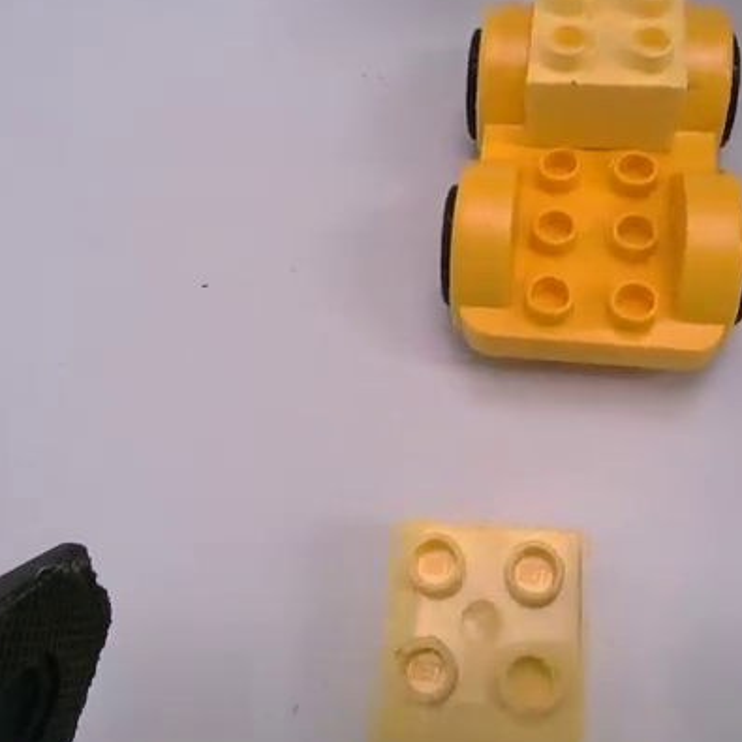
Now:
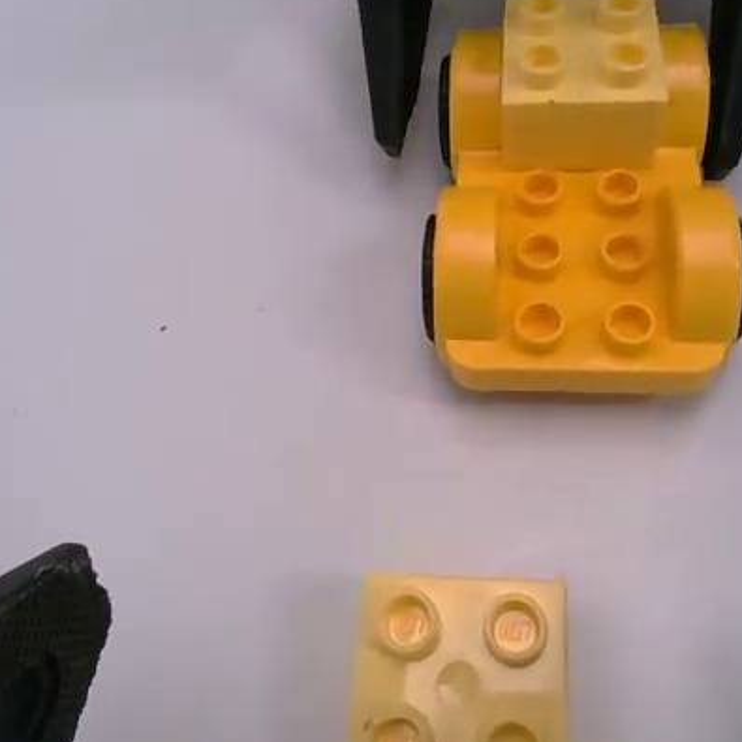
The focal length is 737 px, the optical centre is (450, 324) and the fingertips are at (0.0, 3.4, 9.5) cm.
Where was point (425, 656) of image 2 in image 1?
[451, 594]
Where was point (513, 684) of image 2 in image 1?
[532, 622]
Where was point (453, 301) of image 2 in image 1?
[469, 270]
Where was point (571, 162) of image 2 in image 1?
[591, 141]
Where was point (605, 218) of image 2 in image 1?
[619, 198]
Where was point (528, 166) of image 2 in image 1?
[549, 143]
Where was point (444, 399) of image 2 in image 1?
[458, 362]
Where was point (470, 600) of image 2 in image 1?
[493, 545]
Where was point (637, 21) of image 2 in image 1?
[664, 6]
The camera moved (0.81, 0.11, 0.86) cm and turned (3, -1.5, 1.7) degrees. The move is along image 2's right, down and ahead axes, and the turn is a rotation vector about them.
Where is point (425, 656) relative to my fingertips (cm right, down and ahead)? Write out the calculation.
Match in image 1: (451, 594)
Lens distortion: small
With the camera's turn undone = (451, 594) rotated by (-3, 1.5, -1.7) degrees = (479, 638)
Parallax in x = 479 - 425 = 54 px
Pixels from centre = 479 - 450 = 29 px
Depth = (focal length * move right - pixels from centre * move ahead) / parallax = (737 * 0.81 - 29 * 0.86) / 54 = (596.97 - 24.94) / 54 = 572.03 / 54 = 10.6 cm
Right of the camera = (x - centre x) * depth / focal length = (425 - 450) * 10.6 / 737 = -0.4 cm
Down from the camera = (y - centre y) * depth / focal length = (656 - 324) * 10.6 / 737 = 4.8 cm
From the fingertips = (right, down, depth) - fingertips = (-0.4, 4.8, 10.6) - (0.0, 3.4, 9.5) = (-0.4, 1.4, 1.1) cm
Would the fingertips close on that exact spot? maybe
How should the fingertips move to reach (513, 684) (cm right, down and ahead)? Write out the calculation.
Match in image 1: (532, 622)
Lens distortion: small
With the camera's turn undone = (532, 622) rotated by (-3, 1.5, -1.7) degrees = (563, 666)
Parallax in x = 563 - 513 = 50 px
Pixels from centre = 563 - 450 = 113 px
Depth = (focal length * move right - pixels from centre * move ahead) / parallax = (737 * 0.81 - 113 * 0.86) / 50 = (596.97 - 97.18) / 50 = 499.79 / 50 = 10.0 cm
Right of the camera = (x - centre x) * depth / focal length = (513 - 450) * 10.0 / 737 = 0.9 cm
Down from the camera = (y - centre y) * depth / focal length = (684 - 324) * 10.0 / 737 = 4.9 cm
From the fingertips = (right, down, depth) - fingertips = (0.9, 4.9, 10.0) - (0.0, 3.4, 9.5) = (0.9, 1.5, 0.5) cm
Would the fingertips close on that exact spot? maybe
